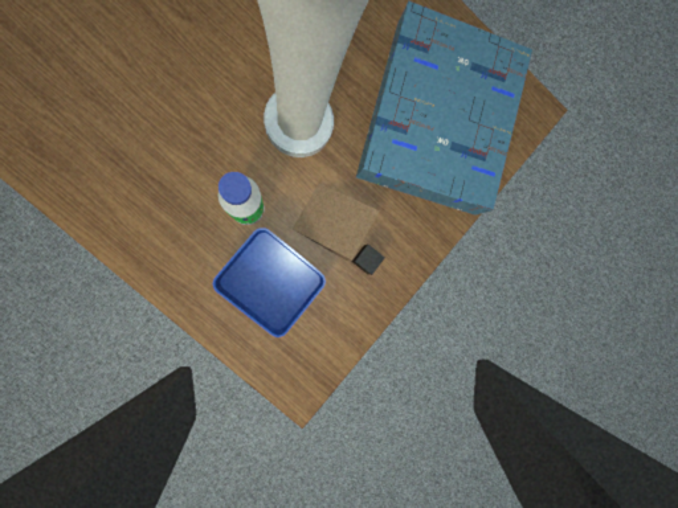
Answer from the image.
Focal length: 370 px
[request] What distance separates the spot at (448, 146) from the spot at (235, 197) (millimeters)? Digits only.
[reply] 284
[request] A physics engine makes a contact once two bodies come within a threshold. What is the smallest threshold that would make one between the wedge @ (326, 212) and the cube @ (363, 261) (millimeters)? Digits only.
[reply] 7
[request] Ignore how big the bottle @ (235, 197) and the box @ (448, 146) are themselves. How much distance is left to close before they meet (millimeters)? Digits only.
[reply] 129
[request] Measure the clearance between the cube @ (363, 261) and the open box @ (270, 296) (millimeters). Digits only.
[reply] 46
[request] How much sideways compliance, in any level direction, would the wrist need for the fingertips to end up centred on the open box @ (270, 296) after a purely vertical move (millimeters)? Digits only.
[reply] 33
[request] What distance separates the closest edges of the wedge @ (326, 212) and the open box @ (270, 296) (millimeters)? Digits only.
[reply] 23
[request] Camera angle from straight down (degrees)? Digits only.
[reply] 9
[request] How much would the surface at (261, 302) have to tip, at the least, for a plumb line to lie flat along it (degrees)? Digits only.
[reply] 90
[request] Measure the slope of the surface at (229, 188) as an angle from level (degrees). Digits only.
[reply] 0
